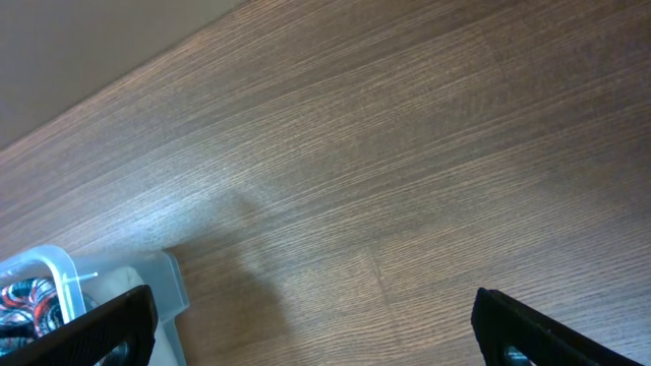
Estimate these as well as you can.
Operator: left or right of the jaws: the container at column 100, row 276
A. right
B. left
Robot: B
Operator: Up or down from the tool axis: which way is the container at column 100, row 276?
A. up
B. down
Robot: B
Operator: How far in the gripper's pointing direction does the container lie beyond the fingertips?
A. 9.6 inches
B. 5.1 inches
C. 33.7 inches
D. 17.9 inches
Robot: B
